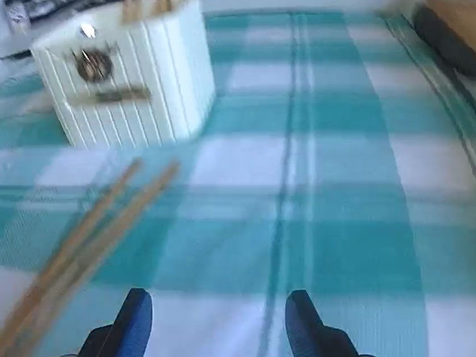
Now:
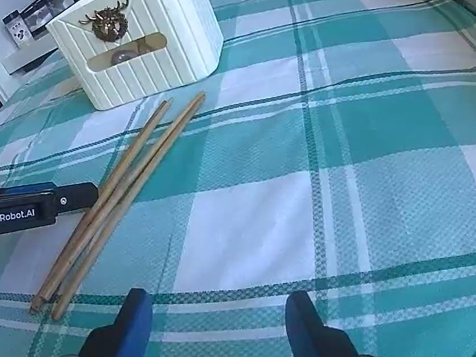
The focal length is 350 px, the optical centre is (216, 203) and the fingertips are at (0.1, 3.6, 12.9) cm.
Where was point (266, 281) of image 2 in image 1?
out of view
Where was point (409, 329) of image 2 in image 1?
out of view
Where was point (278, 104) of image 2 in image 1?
[252, 198]
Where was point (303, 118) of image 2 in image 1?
[274, 228]
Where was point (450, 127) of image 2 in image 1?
[423, 275]
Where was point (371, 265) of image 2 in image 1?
out of view
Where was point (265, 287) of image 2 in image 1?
out of view
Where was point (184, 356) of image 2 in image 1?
out of view
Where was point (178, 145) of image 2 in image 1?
[141, 225]
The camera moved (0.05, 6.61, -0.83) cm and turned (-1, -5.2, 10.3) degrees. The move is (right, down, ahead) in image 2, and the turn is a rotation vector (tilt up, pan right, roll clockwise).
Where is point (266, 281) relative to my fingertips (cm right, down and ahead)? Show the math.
Same point in image 1: out of view, so can't triangulate
Estimated depth ≈ 17.0 cm
Right of the camera = (x - centre x) * depth / focal length = (266 - 216) * 17.0 / 350 = 2.4 cm
Down from the camera = (y - centre y) * depth / focal length = (281 - 203) * 17.0 / 350 = 3.8 cm
From the fingertips = (right, down, depth) - fingertips = (2.4, 3.8, 17.0) - (0.1, 3.6, 12.9) = (2.3, 0.2, 4.1) cm
If I closed now, would that point be between the fingertips? no
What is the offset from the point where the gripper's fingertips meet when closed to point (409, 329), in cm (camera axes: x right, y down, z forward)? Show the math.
Same point in image 1: out of view, so can't triangulate
Estimated depth ≈ 12.7 cm
Right of the camera ≈ 8.3 cm
Down from the camera ≈ 5.4 cm
From the fingertips = (right, down, depth) - fingertips = (8.3, 5.4, 12.7) - (0.1, 3.6, 12.9) = (8.2, 1.8, -0.2) cm
If I closed now, would that point be between the fingertips? no
